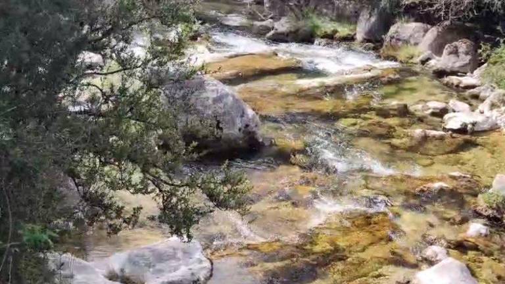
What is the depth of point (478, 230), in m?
7.609
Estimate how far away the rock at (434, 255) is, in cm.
704.7
